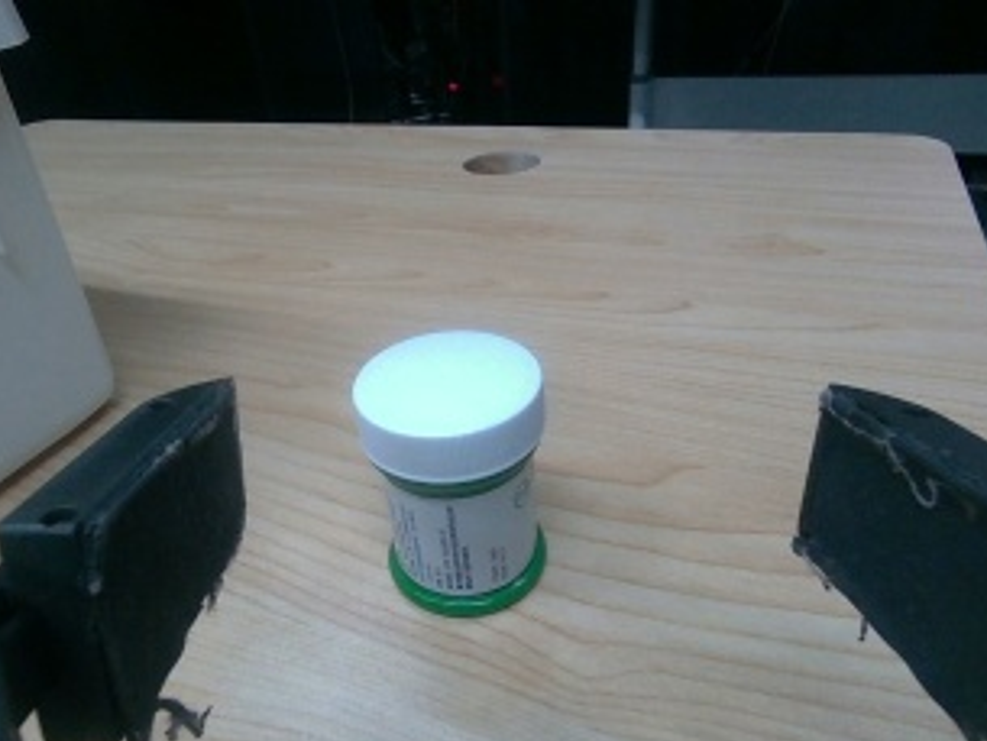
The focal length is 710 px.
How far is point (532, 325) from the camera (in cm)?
27.3
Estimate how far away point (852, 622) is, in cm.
15.2
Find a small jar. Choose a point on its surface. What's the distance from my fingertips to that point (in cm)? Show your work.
Where the fingertips would meet: pixel (507, 428), depth ~ 11.2 cm
Small jar: pixel (451, 386), depth ~ 14.6 cm
Forward = object depth - fingertip depth = 14.6 - 11.2 = 3.4 cm
Right of the fingertips ~ -0.9 cm
Down from the fingertips ~ -0.7 cm
Straight-line distance = sqrt(forward**2 + right**2 + down**2) = sqrt(3.4**2 + (-0.9)**2 + (-0.7)**2) = 3.6 cm
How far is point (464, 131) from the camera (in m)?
0.524
